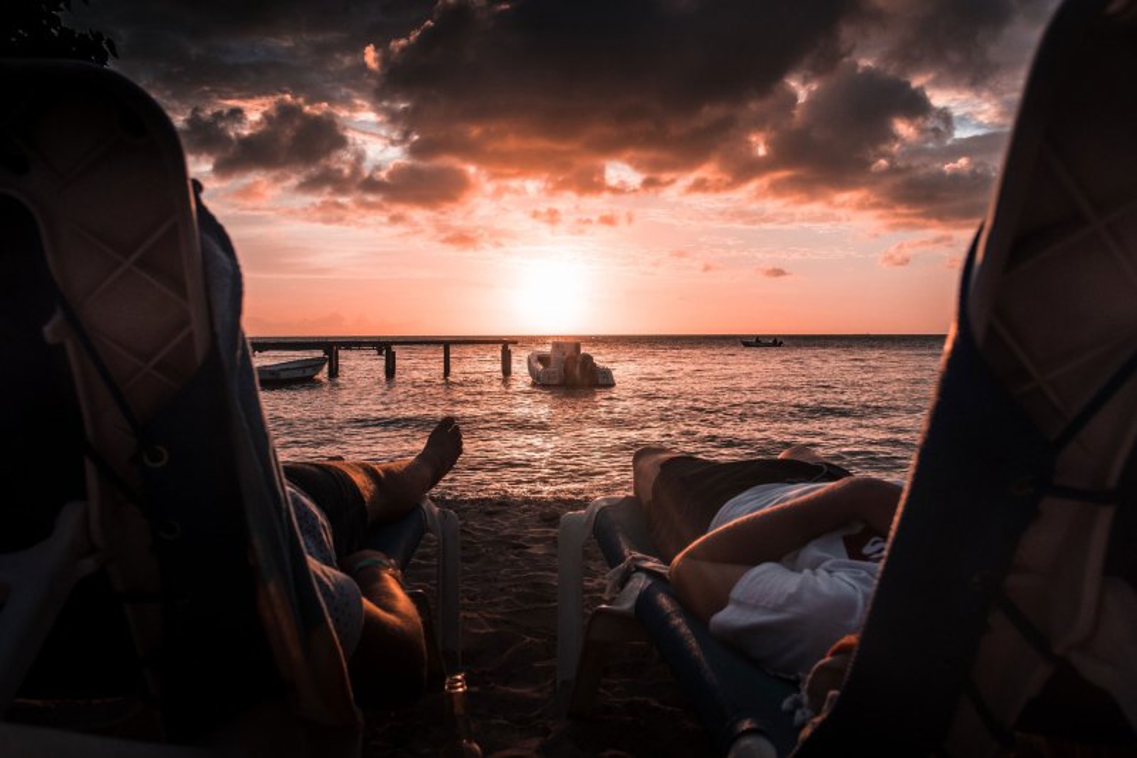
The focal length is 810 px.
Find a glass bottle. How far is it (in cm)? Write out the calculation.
Pixel: (458, 721)
Opposite edges: (453, 674), (463, 757)
Span in pixels = √((463 - 453)² + (757 - 674)²) = 84 px
Real span ≈ 14.0 cm
Depth = focal length · real span / span in pixels = 810 · 14.0 / 84 = 135.0 cm
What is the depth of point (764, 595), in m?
1.373
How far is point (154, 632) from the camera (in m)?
1.034
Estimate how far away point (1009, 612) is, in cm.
94.5
